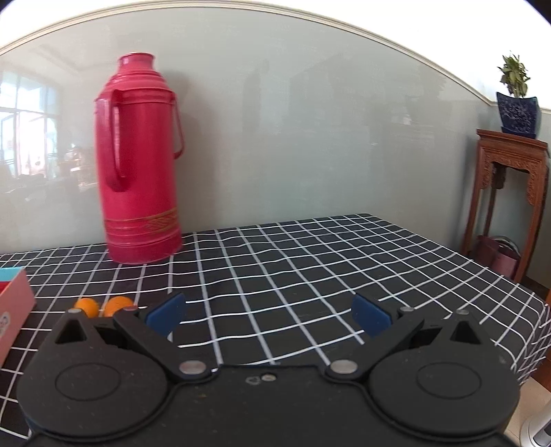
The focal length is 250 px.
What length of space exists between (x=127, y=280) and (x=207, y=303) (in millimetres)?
138

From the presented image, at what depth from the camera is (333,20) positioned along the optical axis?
487 mm

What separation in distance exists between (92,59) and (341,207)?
2.338 ft

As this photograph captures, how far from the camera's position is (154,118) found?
0.334m

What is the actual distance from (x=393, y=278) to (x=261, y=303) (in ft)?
0.648

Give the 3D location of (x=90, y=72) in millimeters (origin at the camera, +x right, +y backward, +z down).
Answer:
(-378, -360, -341)

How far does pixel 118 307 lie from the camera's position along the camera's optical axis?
0.225m

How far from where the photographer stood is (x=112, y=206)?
0.352 metres

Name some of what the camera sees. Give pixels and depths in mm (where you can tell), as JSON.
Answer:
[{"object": "box", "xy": [14, 303]}, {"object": "potted plant", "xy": [517, 99]}, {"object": "thermos", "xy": [139, 161], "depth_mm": 339}, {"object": "wooden stand", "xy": [509, 141]}]

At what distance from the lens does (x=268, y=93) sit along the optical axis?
50.8 cm

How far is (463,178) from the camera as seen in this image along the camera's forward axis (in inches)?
32.94

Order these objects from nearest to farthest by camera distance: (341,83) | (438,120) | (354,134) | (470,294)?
(470,294)
(341,83)
(354,134)
(438,120)

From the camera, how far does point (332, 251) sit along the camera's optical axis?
43.7 cm

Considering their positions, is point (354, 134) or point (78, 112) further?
point (354, 134)

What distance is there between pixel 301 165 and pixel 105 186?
0.423 meters

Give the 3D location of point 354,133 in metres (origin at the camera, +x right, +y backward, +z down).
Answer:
(0.221, -0.606, -0.260)

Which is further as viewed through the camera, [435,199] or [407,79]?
[435,199]

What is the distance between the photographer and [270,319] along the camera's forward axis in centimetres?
26.8
